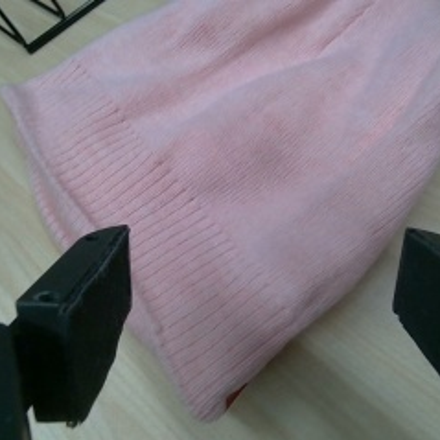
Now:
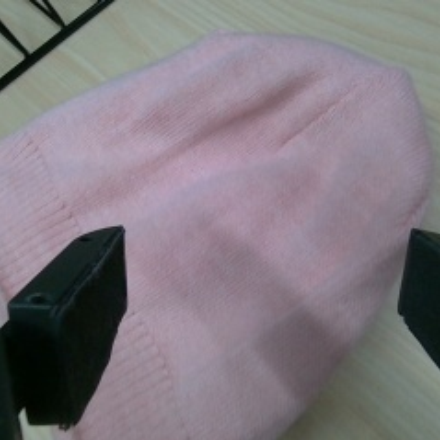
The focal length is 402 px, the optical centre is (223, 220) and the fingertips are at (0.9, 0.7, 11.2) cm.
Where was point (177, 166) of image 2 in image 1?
[223, 76]
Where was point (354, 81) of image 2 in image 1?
out of view
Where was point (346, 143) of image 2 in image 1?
[383, 39]
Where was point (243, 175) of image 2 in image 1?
[286, 76]
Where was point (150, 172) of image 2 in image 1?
[197, 81]
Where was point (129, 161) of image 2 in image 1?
[178, 70]
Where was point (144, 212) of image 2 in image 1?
[193, 115]
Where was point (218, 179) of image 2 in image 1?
[261, 81]
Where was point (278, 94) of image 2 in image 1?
[316, 1]
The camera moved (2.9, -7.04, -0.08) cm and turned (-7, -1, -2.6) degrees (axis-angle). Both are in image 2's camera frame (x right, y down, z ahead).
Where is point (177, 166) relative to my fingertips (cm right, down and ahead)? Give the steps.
Match in image 1: (223, 76)
Lens distortion: small
Corrected for the turn = (223, 76) rotated by (7, 1, 2.6) degrees = (238, 18)
Parallax in y = 18 - 166 = -148 px
Pixels from centre = 18 - 220 = -202 px
Depth = (focal length * move down - pixels from centre * move ahead) / parallax = (402 * (-7.04) - (-202) * (-0.08)) / (-148) = (-2830.08 - 16.16) / (-148) = -2846.24 / (-148) = 19.2 cm
Right of the camera = (x - centre x) * depth / focal length = (177 - 223) * 19.2 / 402 = -2.2 cm
Down from the camera = (y - centre y) * depth / focal length = (166 - 220) * 19.2 / 402 = -2.6 cm
From the fingertips = (right, down, depth) - fingertips = (-2.2, -2.6, 19.2) - (0.9, 0.7, 11.2) = (-3.1, -3.3, 8.0) cm
Between the fingers? no
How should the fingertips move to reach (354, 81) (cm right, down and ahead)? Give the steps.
Match in image 1: out of view, so can't triangulate
Estimated depth: about 17.3 cm
Right of the camera = (x - centre x) * depth / focal length = (354 - 223) * 17.3 / 402 = 5.6 cm
Down from the camera = (y - centre y) * depth / focal length = (81 - 220) * 17.3 / 402 = -6.0 cm
From the fingertips = (right, down, depth) - fingertips = (5.6, -6.0, 17.3) - (0.9, 0.7, 11.2) = (4.7, -6.7, 6.1) cm
Between the fingers? no
